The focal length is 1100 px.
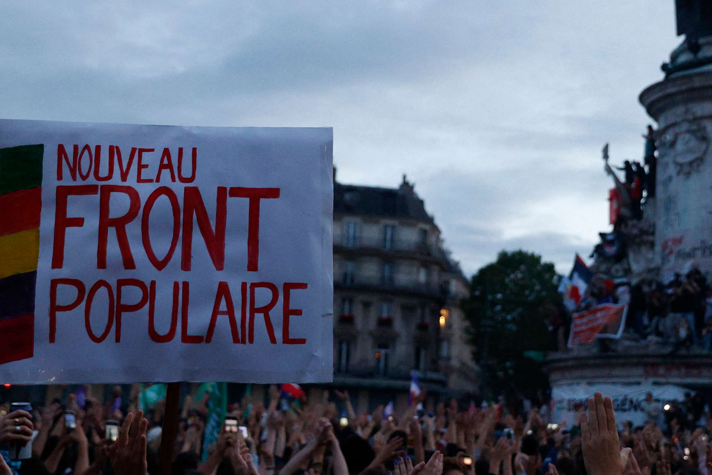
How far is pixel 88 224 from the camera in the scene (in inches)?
201

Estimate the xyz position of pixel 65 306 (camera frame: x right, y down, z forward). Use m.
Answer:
(-1.29, 0.31, 5.01)

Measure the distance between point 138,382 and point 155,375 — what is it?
0.42 ft

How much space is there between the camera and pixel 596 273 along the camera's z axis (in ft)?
137

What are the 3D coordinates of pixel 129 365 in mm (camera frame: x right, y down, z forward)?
(-996, 565, 4976)

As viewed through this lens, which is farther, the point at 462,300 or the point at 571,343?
the point at 462,300

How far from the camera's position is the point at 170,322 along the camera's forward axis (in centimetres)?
500

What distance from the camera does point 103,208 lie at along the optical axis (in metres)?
5.13

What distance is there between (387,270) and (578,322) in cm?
3630

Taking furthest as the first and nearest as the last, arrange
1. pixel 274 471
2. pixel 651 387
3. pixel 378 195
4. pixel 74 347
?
pixel 378 195 > pixel 651 387 > pixel 274 471 > pixel 74 347

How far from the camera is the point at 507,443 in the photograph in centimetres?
868

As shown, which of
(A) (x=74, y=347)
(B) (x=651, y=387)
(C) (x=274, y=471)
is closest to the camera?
(A) (x=74, y=347)

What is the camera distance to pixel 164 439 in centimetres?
465

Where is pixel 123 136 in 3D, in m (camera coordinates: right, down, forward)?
(-1.08, -0.47, 5.22)

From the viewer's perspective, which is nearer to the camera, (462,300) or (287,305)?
(287,305)

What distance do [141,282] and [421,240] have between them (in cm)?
7019

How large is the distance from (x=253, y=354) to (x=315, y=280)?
0.44m

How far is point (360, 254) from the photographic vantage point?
73.3 meters

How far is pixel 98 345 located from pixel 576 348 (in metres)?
34.0

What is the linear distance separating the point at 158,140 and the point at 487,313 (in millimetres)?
67155

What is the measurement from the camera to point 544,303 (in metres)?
59.0

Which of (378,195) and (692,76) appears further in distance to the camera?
(378,195)

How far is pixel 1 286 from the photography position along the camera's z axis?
5.03 m
